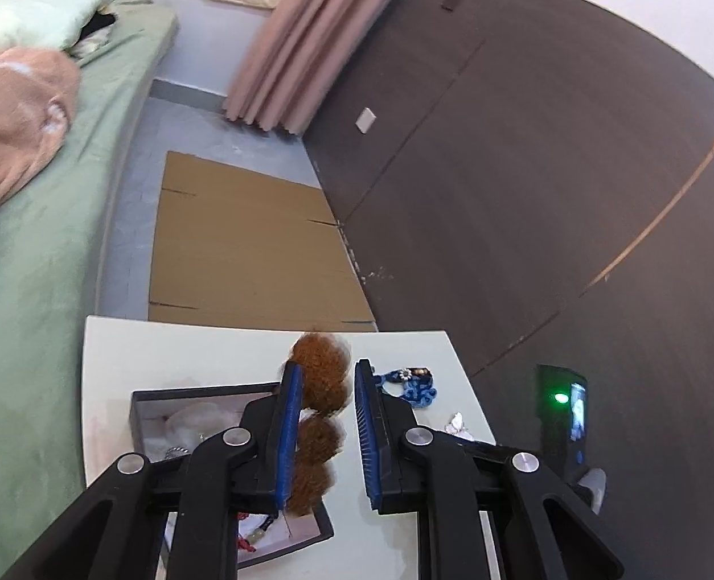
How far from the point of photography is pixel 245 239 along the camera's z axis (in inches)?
40.90

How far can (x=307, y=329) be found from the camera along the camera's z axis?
0.961 meters

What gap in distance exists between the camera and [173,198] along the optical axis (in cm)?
96.4

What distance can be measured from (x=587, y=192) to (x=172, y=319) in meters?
0.996

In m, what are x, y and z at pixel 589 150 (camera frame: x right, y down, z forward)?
(0.545, -0.313, 0.630)

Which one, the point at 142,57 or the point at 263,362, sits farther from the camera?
the point at 142,57

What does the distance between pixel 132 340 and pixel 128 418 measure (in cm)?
6.7

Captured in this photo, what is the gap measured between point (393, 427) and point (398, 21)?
1.623 m

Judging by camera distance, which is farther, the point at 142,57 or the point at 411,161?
the point at 411,161

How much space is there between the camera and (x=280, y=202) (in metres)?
1.266

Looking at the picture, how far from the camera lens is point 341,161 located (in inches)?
54.99

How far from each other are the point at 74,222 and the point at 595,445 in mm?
937

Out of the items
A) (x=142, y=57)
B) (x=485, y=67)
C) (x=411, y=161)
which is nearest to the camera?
(x=142, y=57)

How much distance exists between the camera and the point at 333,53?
4.226 ft

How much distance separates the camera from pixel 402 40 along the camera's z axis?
45.16 inches

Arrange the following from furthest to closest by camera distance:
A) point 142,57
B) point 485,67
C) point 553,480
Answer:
point 485,67 > point 142,57 > point 553,480

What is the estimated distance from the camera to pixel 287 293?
1.001 m

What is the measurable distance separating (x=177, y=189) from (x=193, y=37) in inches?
30.52

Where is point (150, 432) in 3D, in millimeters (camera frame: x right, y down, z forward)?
(-143, 102, 201)

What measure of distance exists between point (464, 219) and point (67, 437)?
942 mm

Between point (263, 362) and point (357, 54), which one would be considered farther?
point (357, 54)

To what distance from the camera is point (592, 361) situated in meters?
0.604

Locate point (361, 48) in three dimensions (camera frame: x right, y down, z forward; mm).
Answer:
(48, -1134, 1365)
